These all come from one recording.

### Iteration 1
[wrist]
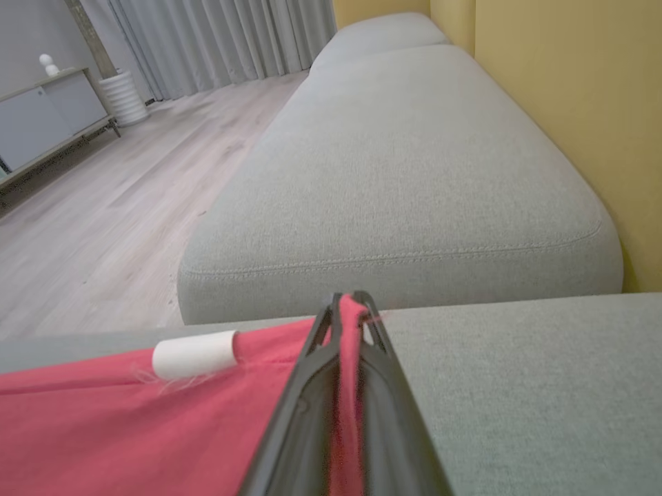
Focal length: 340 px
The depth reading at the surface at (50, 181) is 85.5 inches.
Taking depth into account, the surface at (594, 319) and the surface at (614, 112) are 12.2 inches apart.

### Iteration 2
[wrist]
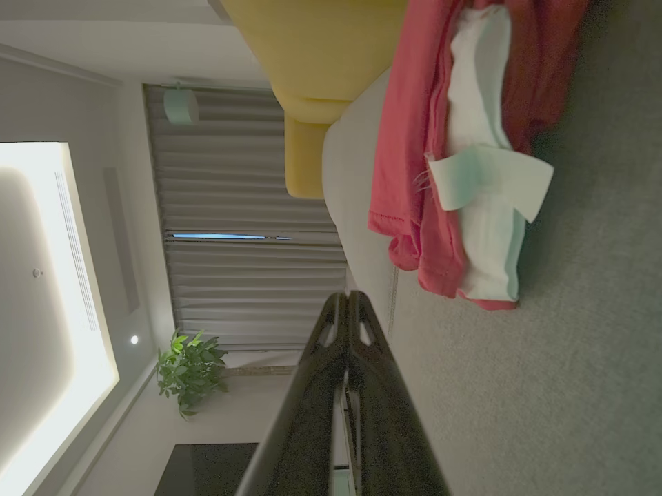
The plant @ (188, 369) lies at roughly 128.5 inches from the camera.
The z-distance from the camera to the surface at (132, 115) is 132.8 inches.
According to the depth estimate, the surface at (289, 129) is 108.0 inches from the camera.
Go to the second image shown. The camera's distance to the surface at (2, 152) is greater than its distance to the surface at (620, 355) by 80.9 inches.
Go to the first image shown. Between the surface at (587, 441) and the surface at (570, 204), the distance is 11.7 inches.
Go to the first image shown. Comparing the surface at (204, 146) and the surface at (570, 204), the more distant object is the surface at (204, 146).
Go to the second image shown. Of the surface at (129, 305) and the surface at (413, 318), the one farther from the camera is the surface at (129, 305).
